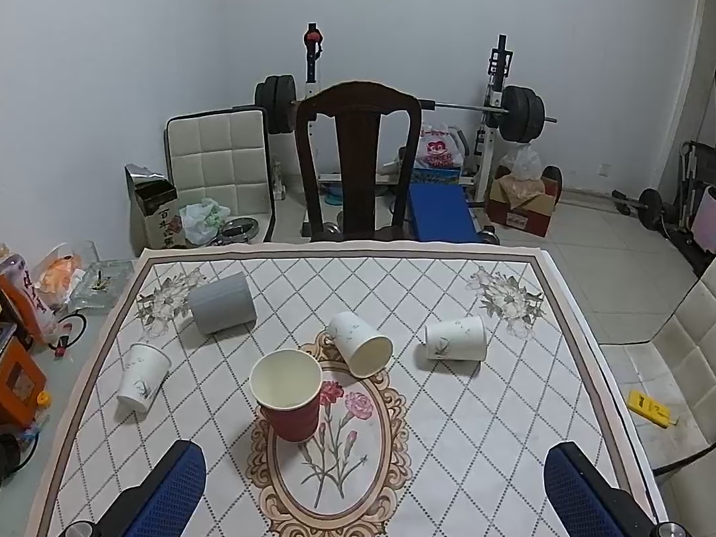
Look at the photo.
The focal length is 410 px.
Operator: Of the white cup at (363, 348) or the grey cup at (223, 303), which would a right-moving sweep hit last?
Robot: the white cup
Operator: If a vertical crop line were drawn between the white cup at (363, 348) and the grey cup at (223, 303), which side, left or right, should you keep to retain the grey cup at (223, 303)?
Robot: left
